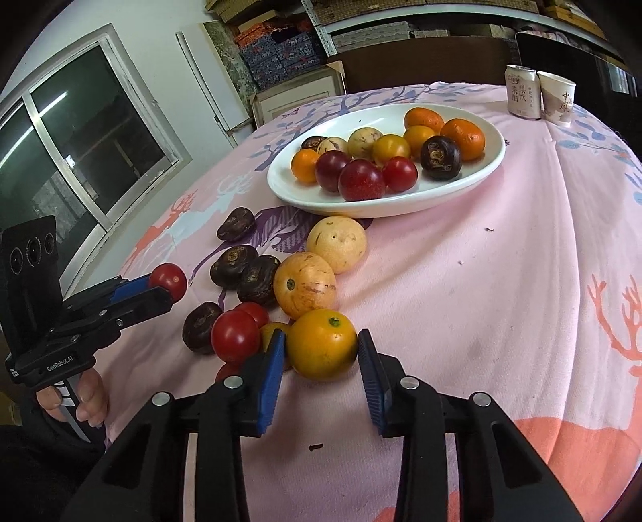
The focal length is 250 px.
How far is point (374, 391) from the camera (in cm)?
8.1
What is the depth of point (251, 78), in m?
1.228
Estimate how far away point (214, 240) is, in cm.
27.8
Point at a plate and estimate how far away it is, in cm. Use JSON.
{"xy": [386, 118], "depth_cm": 29.7}
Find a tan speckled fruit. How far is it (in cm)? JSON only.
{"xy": [362, 140], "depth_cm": 22.0}
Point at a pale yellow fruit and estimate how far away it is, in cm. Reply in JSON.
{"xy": [337, 238], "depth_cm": 15.9}
